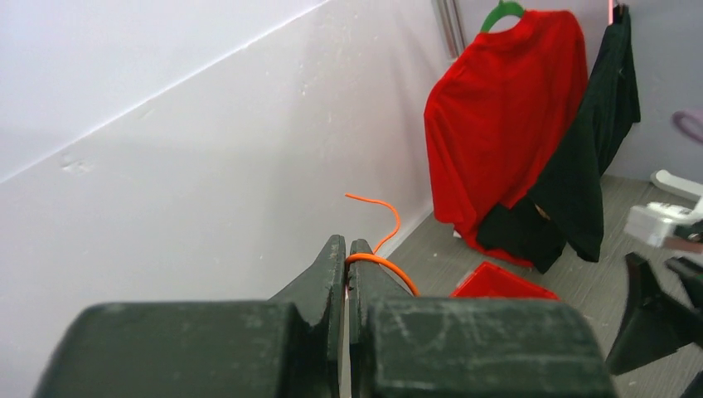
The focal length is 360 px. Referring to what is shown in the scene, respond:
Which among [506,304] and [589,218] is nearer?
[506,304]

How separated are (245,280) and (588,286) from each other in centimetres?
65.2

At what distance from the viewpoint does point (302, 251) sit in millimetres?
787

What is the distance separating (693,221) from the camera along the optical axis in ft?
0.84

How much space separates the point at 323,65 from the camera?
72.0 centimetres

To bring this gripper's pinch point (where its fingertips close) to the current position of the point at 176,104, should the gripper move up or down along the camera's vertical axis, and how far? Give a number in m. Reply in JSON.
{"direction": "up", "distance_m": 0.174}

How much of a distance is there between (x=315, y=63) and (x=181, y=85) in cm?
25.8

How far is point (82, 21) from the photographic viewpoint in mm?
481

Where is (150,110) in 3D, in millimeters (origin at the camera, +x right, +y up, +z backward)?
(-312, 141, -553)

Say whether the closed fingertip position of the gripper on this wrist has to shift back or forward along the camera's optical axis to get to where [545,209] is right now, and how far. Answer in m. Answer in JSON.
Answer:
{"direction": "forward", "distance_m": 0.369}

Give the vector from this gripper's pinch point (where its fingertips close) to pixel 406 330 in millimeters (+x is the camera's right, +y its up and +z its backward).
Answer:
(8, 6, 116)

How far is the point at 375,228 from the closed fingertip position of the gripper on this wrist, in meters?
0.76

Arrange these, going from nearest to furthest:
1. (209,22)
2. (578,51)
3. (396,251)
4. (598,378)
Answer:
1. (598,378)
2. (209,22)
3. (578,51)
4. (396,251)

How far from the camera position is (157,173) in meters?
0.58

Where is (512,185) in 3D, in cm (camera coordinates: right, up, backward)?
(36.2, 3.6, -80.0)

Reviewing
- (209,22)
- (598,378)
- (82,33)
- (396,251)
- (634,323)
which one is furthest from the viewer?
(396,251)

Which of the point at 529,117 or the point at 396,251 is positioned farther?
the point at 396,251

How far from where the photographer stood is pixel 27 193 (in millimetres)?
486

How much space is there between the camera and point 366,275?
0.10m

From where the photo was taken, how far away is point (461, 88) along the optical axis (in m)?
0.62

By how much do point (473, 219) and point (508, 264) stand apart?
0.486 feet

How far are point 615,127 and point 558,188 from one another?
338mm

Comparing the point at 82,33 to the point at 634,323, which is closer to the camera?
the point at 634,323

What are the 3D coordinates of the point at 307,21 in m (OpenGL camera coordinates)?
(-0.083, 0.342, -0.677)

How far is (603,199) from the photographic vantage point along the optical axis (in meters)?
0.79

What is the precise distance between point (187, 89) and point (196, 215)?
8.39 inches

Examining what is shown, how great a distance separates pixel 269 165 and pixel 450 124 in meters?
0.35
